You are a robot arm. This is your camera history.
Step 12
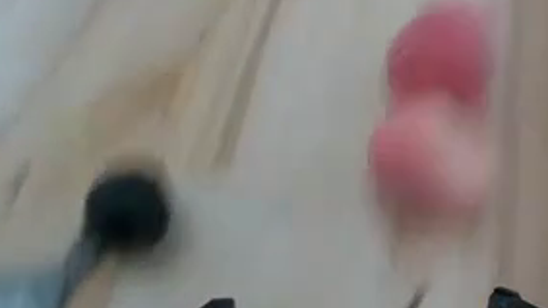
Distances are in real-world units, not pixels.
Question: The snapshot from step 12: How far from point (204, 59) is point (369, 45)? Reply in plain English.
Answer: Around 5.5 cm.

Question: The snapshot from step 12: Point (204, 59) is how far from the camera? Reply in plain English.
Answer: 21.7 cm.

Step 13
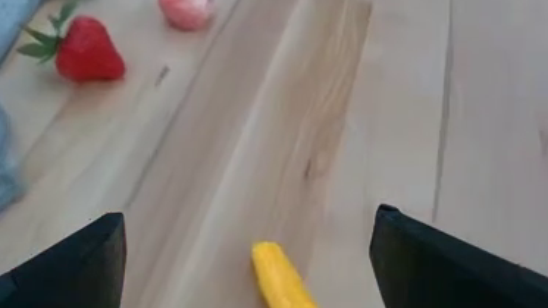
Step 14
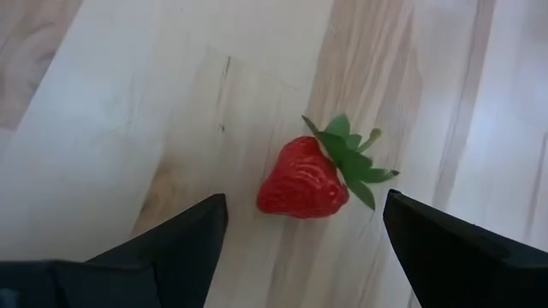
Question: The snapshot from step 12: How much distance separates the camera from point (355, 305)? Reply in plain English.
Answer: About 15.1 cm.

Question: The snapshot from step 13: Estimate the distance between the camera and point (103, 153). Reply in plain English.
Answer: It's about 21.2 cm away.

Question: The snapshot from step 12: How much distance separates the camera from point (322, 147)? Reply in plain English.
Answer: Estimated at 18.4 cm.

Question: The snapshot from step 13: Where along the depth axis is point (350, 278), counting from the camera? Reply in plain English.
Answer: Roughly 18.9 cm from the viewpoint.

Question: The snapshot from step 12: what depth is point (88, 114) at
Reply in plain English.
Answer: Roughly 21.1 cm from the viewpoint.

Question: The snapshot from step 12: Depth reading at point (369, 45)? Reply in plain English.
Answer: Estimated at 20.6 cm.

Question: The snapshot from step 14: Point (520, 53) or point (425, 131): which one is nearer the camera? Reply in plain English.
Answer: Point (425, 131) is closer to the camera.

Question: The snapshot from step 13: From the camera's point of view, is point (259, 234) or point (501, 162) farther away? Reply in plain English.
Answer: The more distant is point (501, 162).

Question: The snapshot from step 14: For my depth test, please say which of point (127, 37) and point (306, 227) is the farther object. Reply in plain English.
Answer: Point (306, 227) is farther.

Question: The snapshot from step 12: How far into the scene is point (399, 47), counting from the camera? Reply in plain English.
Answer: 17.1 cm.

